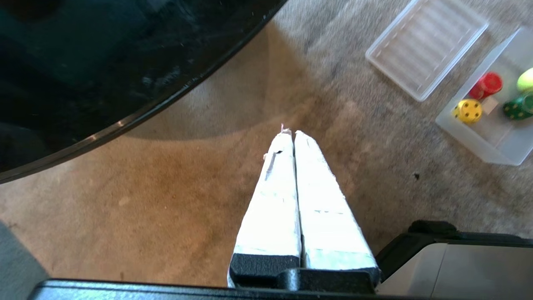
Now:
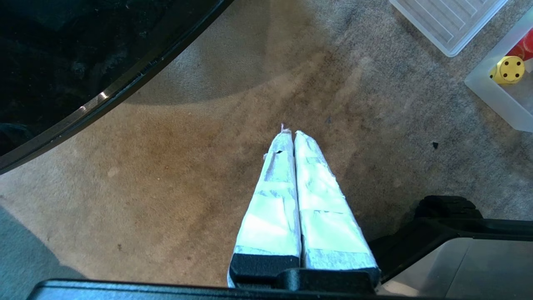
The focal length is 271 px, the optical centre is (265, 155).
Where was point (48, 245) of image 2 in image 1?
[51, 274]
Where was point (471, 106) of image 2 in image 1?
[444, 142]
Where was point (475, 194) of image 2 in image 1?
[458, 221]
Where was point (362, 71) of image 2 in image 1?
[348, 113]
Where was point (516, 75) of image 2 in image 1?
[476, 114]
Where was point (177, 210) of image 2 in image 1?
[181, 237]
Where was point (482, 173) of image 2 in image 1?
[462, 202]
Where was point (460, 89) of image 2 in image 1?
[433, 127]
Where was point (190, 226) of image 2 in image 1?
[193, 254]
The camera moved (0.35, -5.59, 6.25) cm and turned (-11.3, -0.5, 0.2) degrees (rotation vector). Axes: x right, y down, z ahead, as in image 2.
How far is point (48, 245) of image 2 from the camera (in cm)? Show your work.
In image 1: (51, 274)
Lens distortion: small
With the camera's turn undone = (51, 274) rotated by (11.3, 0.5, -0.2) degrees = (68, 215)
Shift in y = 215 - 245 = -30 px
Pixels from centre = 215 - 155 = 60 px
Depth = (focal length · move down - pixels from centre · move ahead) / shift = (271 · (-5.59) - 60 · 6.25) / (-30) = (-1514.89 - 375) / (-30) = -1889.89 / (-30) = 63.0 cm
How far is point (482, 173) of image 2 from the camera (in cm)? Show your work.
In image 1: (462, 202)
Lens distortion: small
With the camera's turn undone = (462, 202) rotated by (11.3, 0.5, -0.2) degrees = (463, 148)
Shift in y = 148 - 173 = -25 px
Pixels from centre = 148 - 155 = -7 px
Depth = (focal length · move down - pixels from centre · move ahead) / shift = (271 · (-5.59) - (-7) · 6.25) / (-25) = (-1514.89 - (-43.75)) / (-25) = -1471.14 / (-25) = 58.8 cm
